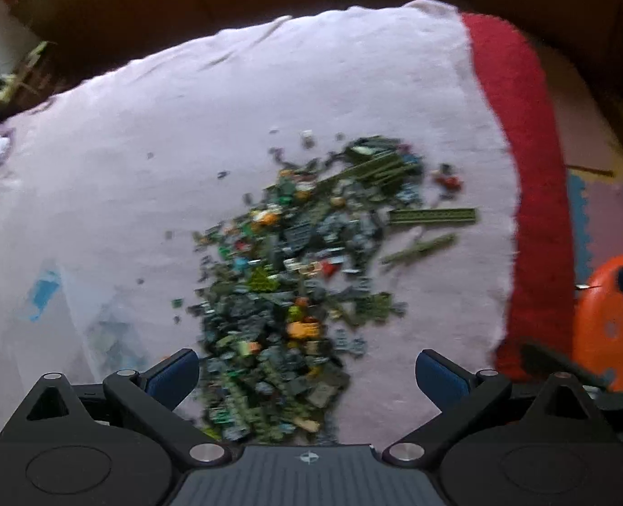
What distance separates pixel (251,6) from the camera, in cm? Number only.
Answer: 116
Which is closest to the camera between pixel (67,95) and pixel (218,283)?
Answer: pixel (218,283)
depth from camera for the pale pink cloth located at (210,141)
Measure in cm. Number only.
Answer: 52
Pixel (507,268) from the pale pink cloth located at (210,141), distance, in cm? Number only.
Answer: 47
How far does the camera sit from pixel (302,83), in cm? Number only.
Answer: 50
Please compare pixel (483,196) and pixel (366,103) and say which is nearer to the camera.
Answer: pixel (483,196)
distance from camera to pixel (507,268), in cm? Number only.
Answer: 34
